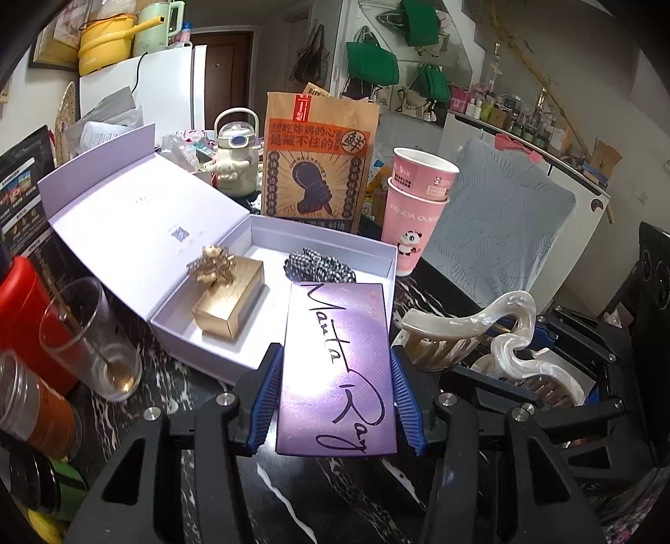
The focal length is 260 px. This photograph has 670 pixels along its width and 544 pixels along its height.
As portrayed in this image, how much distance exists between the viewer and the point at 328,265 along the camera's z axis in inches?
11.82

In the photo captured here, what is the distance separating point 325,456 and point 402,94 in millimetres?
2607

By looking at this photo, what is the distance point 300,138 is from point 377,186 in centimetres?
187.1

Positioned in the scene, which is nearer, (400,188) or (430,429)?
(430,429)

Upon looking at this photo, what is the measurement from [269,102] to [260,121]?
133.17 inches

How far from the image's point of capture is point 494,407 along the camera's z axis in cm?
8.7

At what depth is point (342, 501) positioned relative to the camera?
15.9cm

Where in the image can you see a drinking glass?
[90,339]

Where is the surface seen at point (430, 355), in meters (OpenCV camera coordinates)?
(0.047, 0.035, 0.115)

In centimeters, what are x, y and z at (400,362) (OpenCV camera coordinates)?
(2.8, 3.3, 10.2)

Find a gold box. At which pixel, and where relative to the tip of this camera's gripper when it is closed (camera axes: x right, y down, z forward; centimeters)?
[230,308], offset (-10.6, -0.9, 11.8)

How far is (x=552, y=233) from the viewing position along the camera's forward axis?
0.593 meters

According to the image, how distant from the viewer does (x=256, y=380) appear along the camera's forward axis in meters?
0.089

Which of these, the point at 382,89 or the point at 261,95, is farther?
the point at 261,95

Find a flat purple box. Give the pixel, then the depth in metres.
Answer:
[337,368], 0.109 metres

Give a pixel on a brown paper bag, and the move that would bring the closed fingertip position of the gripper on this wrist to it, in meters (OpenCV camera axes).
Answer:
(316,163), offset (-0.024, -0.199, 0.197)

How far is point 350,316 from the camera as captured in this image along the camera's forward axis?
0.125 m

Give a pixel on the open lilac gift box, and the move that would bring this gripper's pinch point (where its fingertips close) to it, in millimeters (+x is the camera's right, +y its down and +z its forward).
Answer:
(377, 251), offset (60, -78, 218)

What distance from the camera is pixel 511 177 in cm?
65.9

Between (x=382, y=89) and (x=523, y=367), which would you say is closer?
(x=523, y=367)

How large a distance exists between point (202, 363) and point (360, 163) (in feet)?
1.043

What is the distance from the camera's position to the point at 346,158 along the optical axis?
1.072 feet
